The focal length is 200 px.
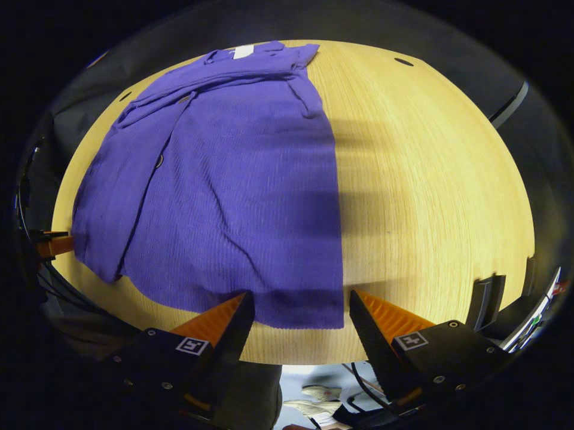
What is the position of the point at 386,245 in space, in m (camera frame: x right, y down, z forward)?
(0.083, 0.028, 0.143)

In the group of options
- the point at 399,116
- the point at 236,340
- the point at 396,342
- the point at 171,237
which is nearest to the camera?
the point at 396,342

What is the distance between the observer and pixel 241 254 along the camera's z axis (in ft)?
0.466

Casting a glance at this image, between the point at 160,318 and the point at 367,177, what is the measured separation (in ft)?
0.845

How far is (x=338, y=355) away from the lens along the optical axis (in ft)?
0.392

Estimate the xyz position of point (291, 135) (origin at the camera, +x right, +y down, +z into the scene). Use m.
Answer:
(0.004, -0.087, 0.171)

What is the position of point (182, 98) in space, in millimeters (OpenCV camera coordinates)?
(-160, -200, 206)

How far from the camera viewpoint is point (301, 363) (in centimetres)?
12.0

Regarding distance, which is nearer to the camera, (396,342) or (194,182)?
(396,342)

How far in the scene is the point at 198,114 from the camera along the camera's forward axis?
0.189 m

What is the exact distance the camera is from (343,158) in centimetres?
16.9

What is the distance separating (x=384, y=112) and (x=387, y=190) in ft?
0.431

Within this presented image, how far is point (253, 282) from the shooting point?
136 millimetres

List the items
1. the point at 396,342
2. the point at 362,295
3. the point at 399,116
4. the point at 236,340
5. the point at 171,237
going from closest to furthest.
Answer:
the point at 396,342 → the point at 236,340 → the point at 362,295 → the point at 171,237 → the point at 399,116

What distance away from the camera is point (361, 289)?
0.441 ft

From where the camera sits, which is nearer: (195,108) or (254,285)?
(254,285)

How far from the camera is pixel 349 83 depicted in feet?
0.692

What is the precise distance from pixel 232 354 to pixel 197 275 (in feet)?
0.266

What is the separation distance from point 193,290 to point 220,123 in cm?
18.9

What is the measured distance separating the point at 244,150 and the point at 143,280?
0.573ft

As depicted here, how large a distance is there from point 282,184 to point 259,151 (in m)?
0.044

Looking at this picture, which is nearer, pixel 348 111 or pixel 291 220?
pixel 291 220

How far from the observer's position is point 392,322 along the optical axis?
0.084 m
